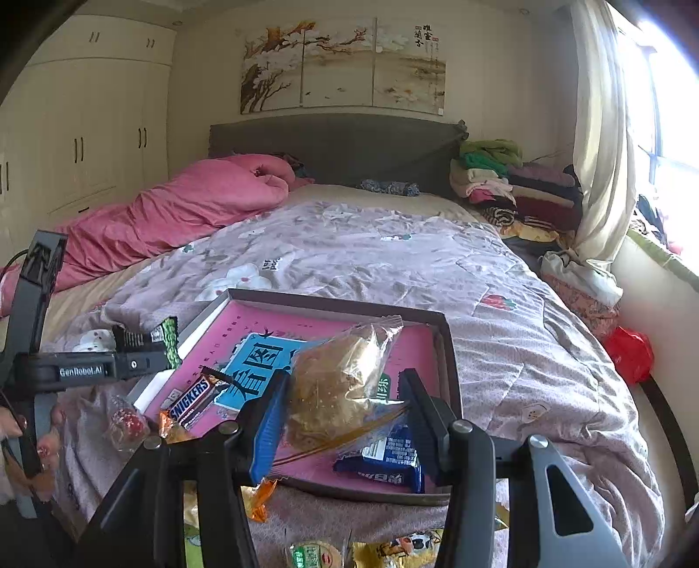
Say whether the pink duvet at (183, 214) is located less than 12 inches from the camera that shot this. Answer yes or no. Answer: no
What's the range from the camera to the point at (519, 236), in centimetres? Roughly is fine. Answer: The camera is 133 centimetres from the point at (519, 236).
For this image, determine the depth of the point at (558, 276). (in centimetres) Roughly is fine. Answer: The camera is 106 centimetres from the point at (558, 276).
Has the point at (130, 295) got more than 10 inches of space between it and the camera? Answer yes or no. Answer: yes
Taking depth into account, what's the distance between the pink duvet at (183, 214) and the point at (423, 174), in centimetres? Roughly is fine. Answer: That's roughly 168 centimetres.
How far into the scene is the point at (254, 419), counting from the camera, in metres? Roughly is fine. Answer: It's roughly 0.08 metres from the lens.
